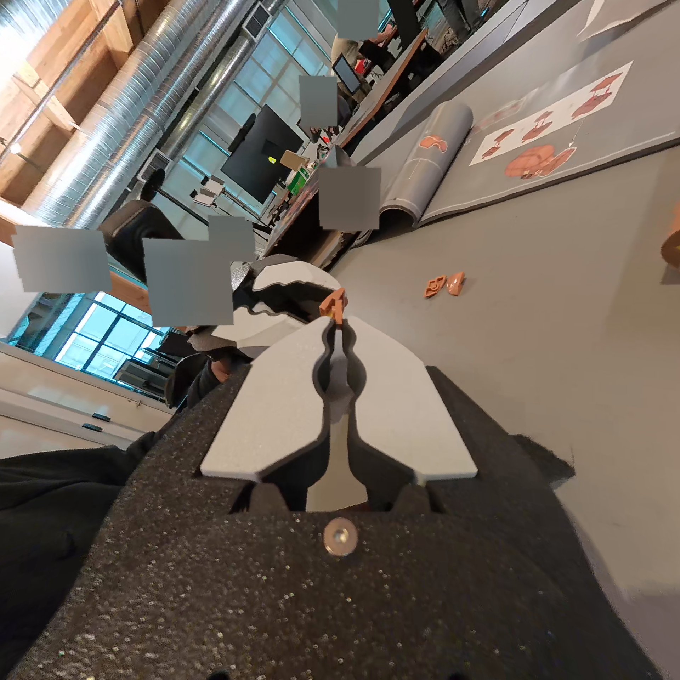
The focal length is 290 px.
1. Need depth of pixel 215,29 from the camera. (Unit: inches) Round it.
Around 166 inches
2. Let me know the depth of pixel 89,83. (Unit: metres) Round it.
Around 3.65 metres
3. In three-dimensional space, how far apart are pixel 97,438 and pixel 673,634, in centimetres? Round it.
Around 353 centimetres
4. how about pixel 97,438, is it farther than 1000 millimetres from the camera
Yes
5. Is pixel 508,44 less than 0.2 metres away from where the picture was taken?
No
